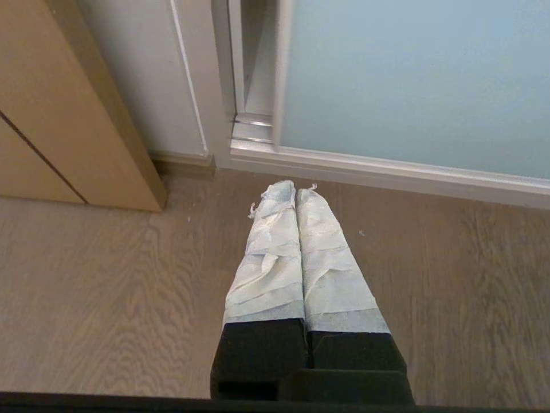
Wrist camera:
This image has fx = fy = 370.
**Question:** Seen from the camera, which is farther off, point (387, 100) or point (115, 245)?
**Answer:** point (115, 245)

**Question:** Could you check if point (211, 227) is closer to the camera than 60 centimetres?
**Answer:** no

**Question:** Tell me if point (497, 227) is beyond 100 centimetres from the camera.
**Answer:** no

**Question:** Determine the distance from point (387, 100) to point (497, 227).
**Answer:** 41.4 centimetres

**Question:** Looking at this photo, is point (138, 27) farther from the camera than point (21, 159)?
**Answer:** no

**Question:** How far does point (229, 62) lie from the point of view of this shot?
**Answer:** 65.7 centimetres

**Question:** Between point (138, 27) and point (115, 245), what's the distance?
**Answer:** 43.8 centimetres

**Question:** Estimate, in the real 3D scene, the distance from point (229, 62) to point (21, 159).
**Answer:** 38.9 centimetres

